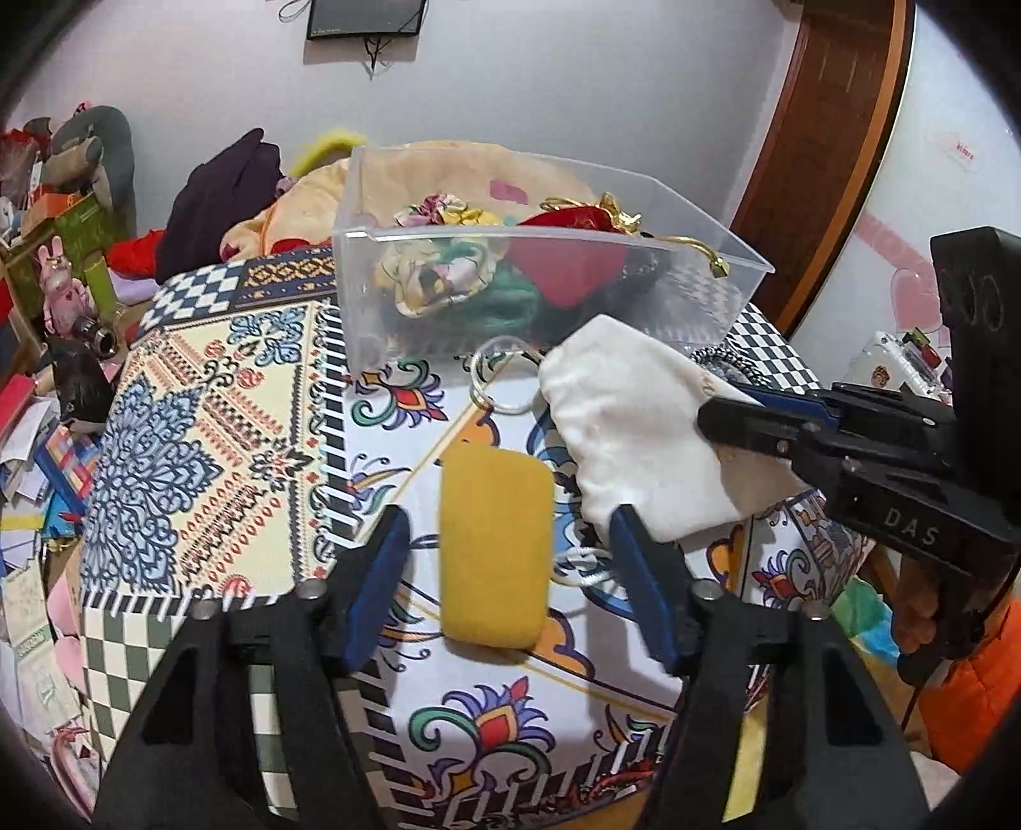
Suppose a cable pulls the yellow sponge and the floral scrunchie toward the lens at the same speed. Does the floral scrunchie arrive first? no
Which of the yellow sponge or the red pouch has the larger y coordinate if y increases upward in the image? the red pouch
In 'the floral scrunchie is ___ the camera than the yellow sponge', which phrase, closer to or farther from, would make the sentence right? farther from
